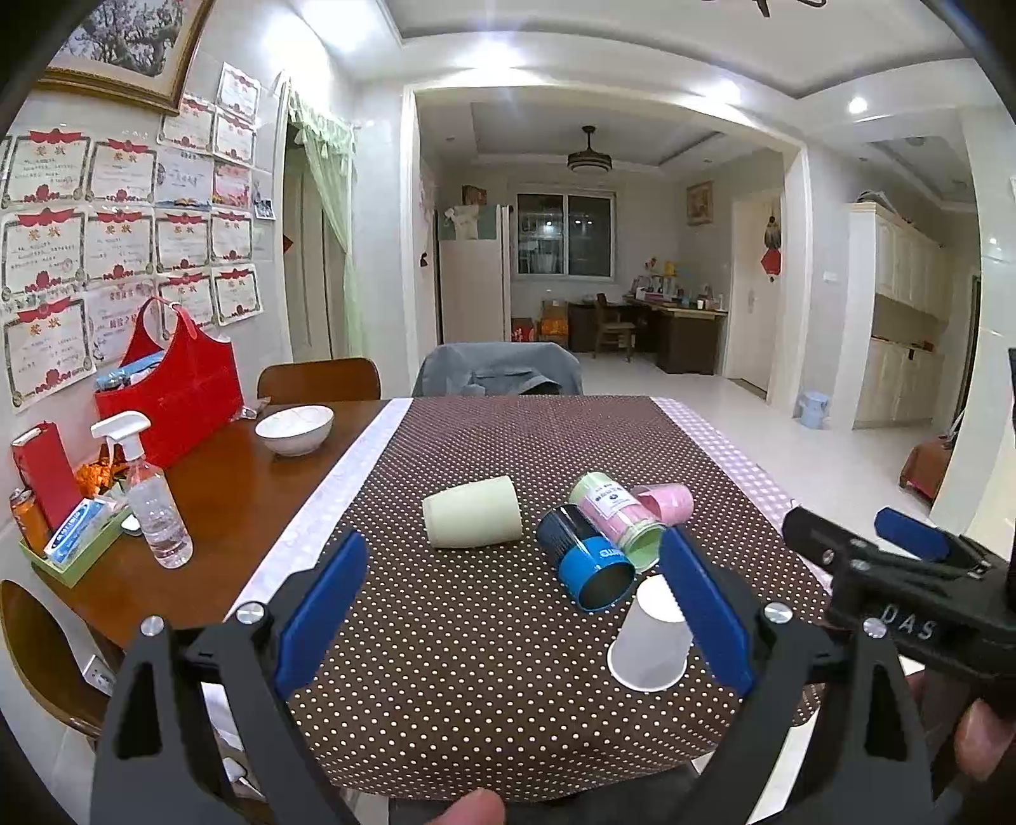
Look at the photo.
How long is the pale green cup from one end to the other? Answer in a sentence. The maximum extent of the pale green cup is roughly 10.7 cm.
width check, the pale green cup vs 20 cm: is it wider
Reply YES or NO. NO.
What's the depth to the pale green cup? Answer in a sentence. In this image, the depth of the pale green cup is roughly 42.1 cm.
